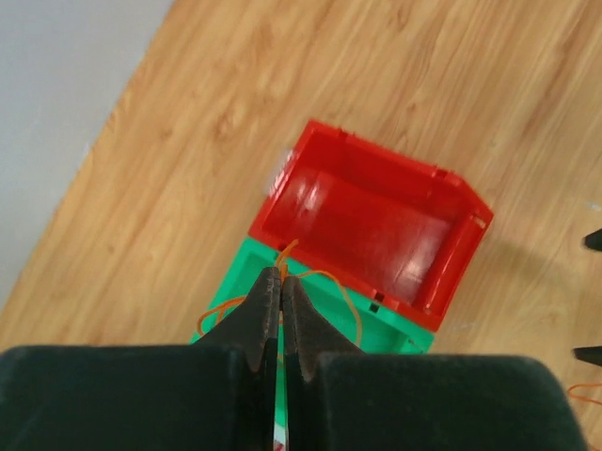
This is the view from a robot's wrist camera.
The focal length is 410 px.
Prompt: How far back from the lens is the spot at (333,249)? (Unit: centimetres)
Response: 41 centimetres

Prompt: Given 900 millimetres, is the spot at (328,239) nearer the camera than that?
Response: Yes

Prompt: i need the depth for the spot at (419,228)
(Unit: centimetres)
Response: 40 centimetres

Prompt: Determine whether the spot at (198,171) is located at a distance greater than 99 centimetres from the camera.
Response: No

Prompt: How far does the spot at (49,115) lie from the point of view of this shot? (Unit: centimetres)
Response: 42 centimetres

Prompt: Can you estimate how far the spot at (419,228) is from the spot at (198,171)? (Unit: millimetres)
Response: 249 millimetres

